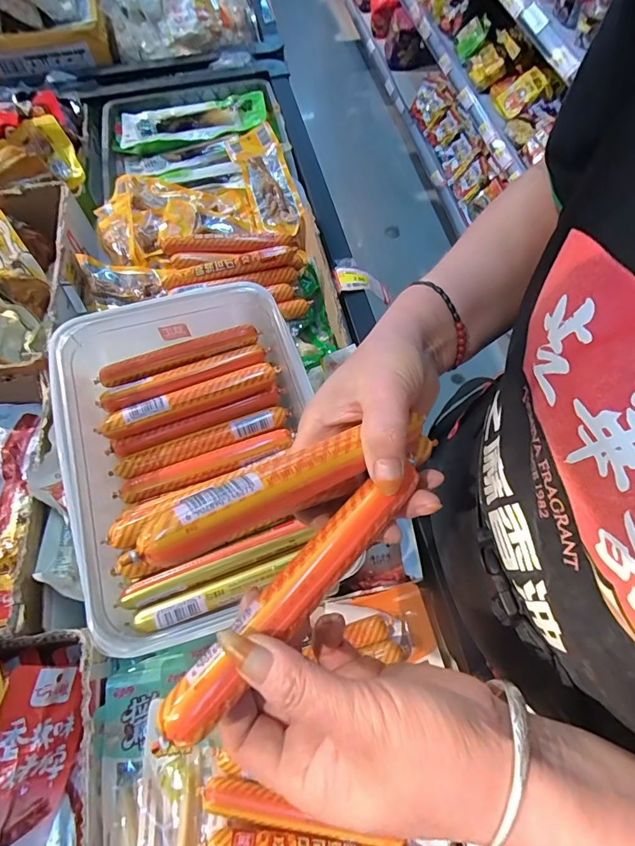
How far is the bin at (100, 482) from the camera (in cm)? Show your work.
Edge pixels: (181, 291), (179, 642)
True size ≈ 32.5 cm
Apparent size = √((181 − 179)² + (642 − 291)²) = 351 px
Focal length ≈ 430 px
Depth = focal length × true size / apparent size = 430 × 32.5 / 351 = 39.8 cm
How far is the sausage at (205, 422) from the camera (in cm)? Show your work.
Edge pixels: (113, 449), (280, 394)
True size ≈ 17.5 cm
Apparent size = √((280 − 113)² + (449 − 394)²) = 176 px
Depth = focal length × true size / apparent size = 430 × 17.5 / 176 = 42.8 cm
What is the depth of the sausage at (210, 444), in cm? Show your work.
Edge pixels: (116, 472), (287, 414)
True size ≈ 17.8 cm
Apparent size = √((287 − 116)² + (472 − 414)²) = 181 px
Depth = focal length × true size / apparent size = 430 × 17.8 / 181 = 42.3 cm
